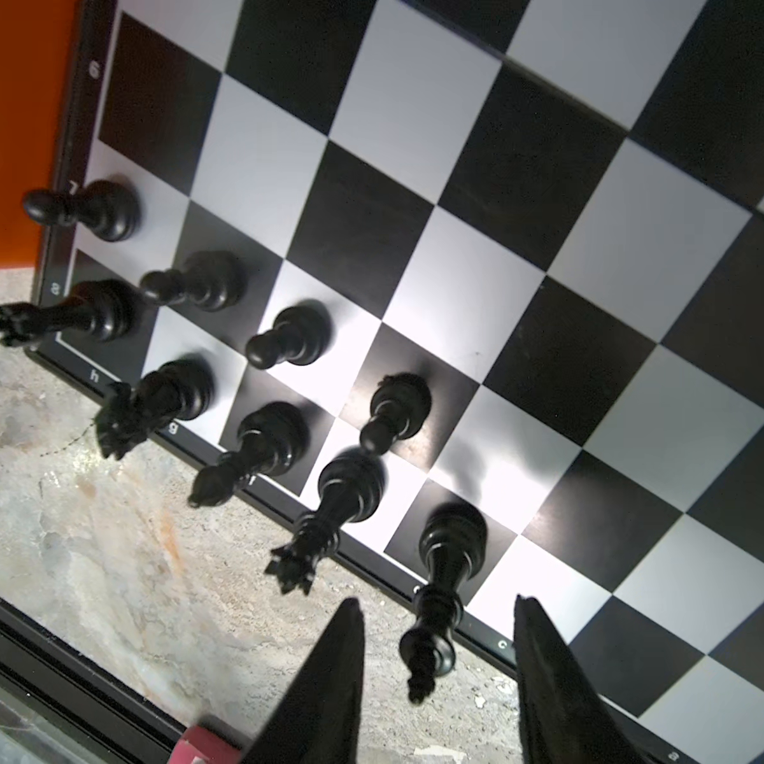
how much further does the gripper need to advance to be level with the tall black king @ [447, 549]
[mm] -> About 26 mm.
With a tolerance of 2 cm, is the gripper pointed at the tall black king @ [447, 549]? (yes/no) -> Yes
